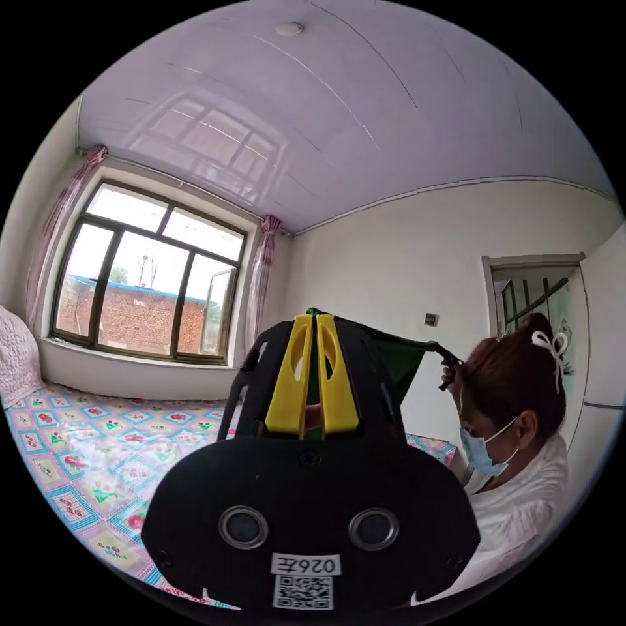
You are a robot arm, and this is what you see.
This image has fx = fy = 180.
Distance of pixel (476,304) from the lens?
a) 232 centimeters
b) 108 centimeters

b

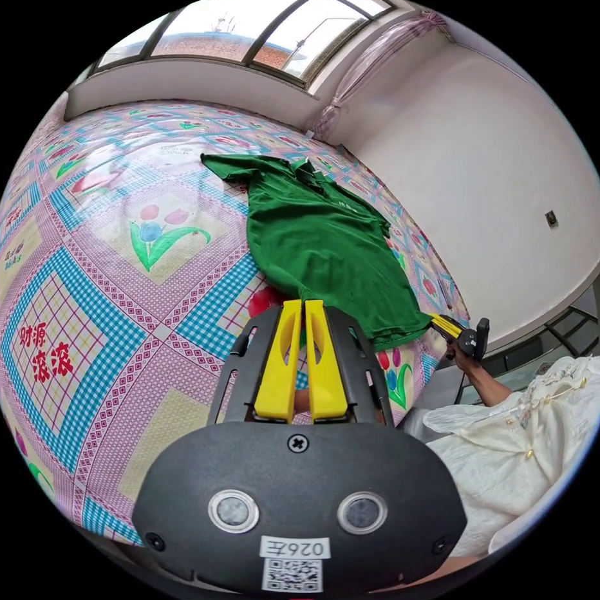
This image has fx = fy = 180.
Distance of pixel (232,280) from the lens?
a) 16 centimeters
b) 26 centimeters

b

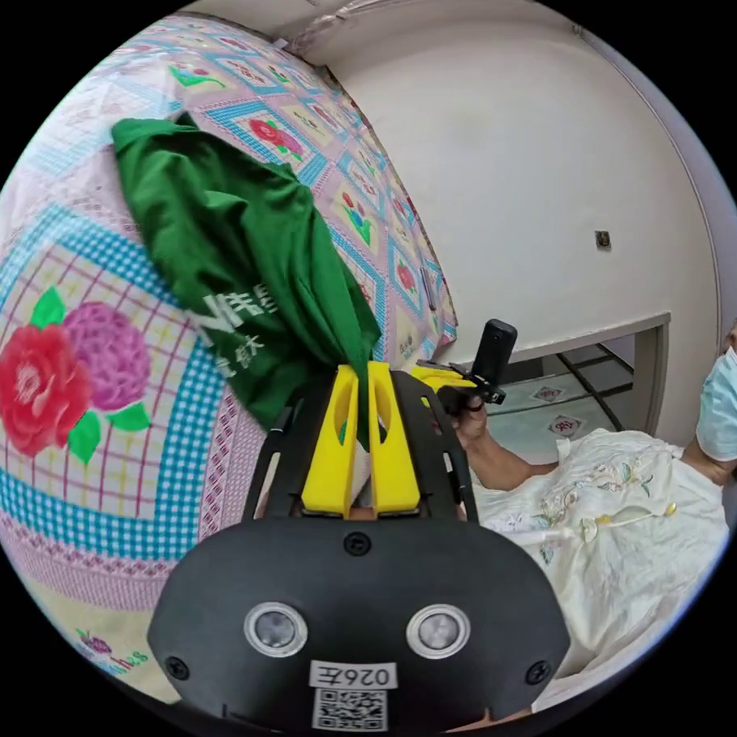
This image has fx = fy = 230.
Distance of pixel (332,530) from the lens?
a) 9 centimeters
b) 5 centimeters
c) 1 centimeter
d) 3 centimeters

b

